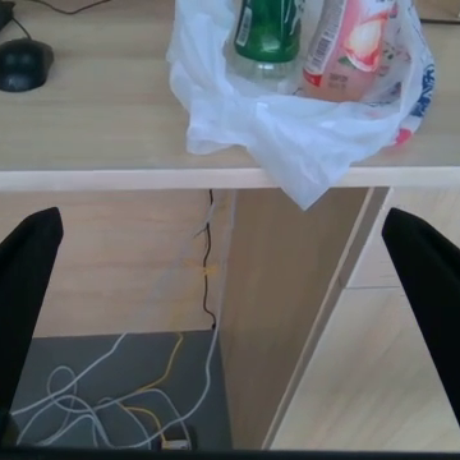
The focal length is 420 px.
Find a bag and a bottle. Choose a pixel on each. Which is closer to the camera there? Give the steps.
Bag: at (307, 136), depth: about 27.4 cm
Bottle: at (341, 65), depth: about 35.6 cm
Compare the depths: 27.4 < 35.6
Closer to the camera: bag
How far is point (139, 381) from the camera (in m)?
1.12
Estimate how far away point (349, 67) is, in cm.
35.5
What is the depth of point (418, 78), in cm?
35.5
